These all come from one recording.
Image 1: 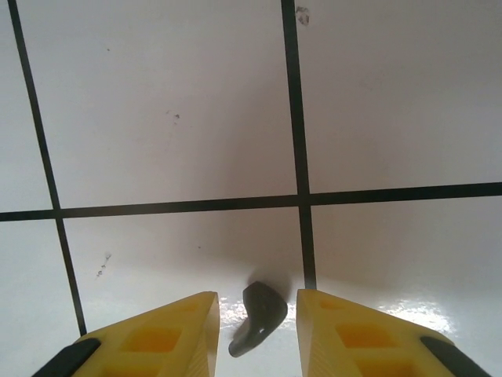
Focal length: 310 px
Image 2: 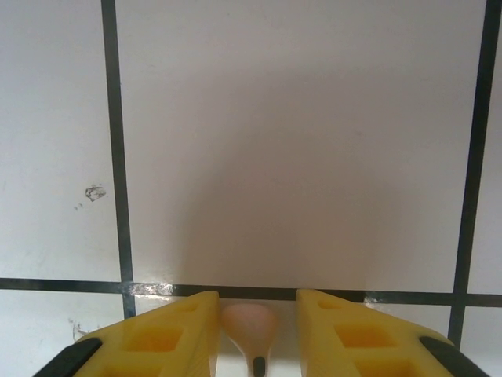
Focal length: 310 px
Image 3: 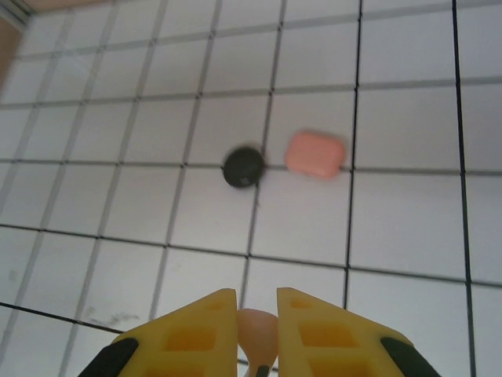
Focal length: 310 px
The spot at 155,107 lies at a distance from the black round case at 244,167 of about 18 centimeters.
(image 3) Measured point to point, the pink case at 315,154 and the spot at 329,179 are 3 centimeters apart.
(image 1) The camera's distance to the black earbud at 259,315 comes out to 11 centimeters.
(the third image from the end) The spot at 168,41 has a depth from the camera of 10 centimeters.
